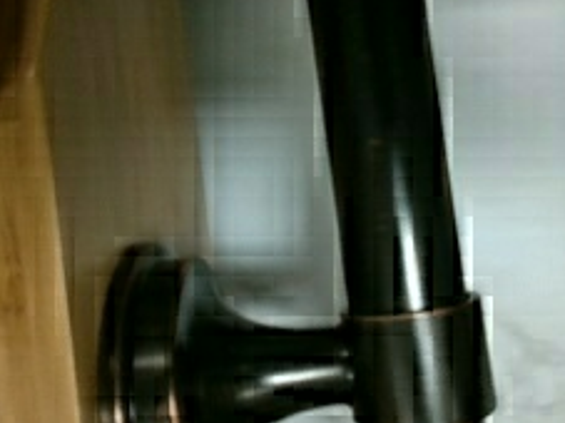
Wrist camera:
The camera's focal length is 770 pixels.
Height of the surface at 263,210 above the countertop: 0.0 inches.
